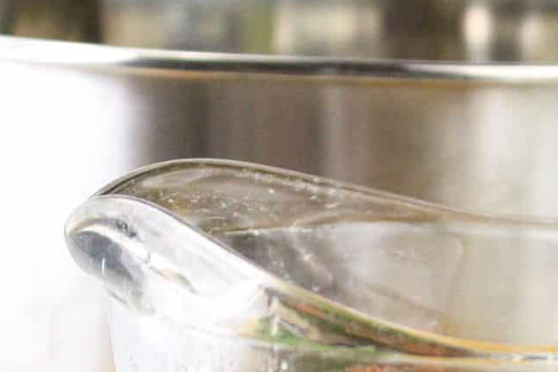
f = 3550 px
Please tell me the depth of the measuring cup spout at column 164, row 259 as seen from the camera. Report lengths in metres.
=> 0.532 meters
